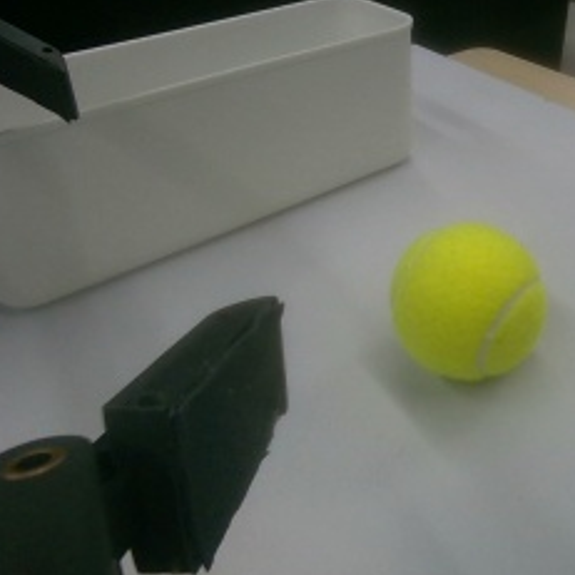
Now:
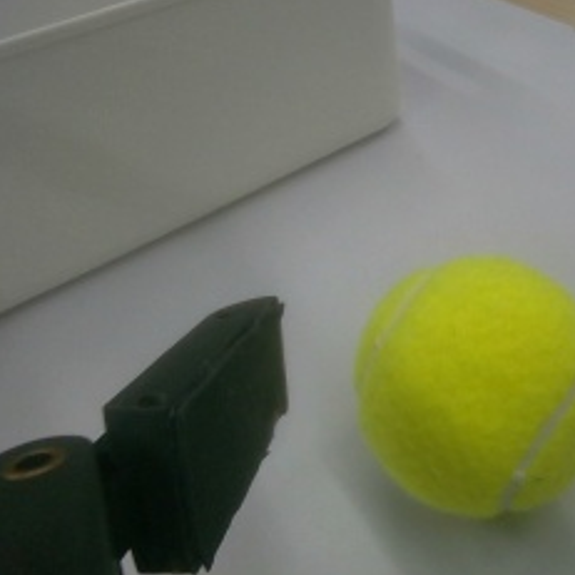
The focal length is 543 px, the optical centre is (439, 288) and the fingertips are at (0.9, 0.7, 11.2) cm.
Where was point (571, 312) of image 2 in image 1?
[521, 251]
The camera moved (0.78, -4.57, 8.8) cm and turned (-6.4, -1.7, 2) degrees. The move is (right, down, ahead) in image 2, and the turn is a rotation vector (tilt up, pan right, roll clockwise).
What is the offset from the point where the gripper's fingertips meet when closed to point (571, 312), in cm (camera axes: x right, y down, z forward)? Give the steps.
In image 1: (521, 251)
Lens distortion: small
Corrected for the turn = (521, 251) rotated by (6.4, 1.7, -2) degrees = (536, 186)
Shift in y = 186 − 312 = -126 px
Pixels from centre = 186 − 288 = -102 px
Depth = (focal length × move down − pixels from centre × move ahead) ÷ shift = (543 × (-4.57) − (-102) × 8.8) ÷ (-126) = (-2481.51 − (-897.6)) ÷ (-126) = -1583.91 ÷ (-126) = 12.6 cm
Right of the camera = (x − centre x) × depth ÷ focal length = (571 − 439) × 12.6 ÷ 543 = 3.1 cm
Down from the camera = (y − centre y) × depth ÷ focal length = (312 − 288) × 12.6 ÷ 543 = 0.6 cm
From the fingertips = (right, down, depth) − fingertips = (3.1, 0.6, 12.6) − (0.9, 0.7, 11.2) = (2.2, -0.1, 1.4) cm
Is that point where the fingertips would close? maybe
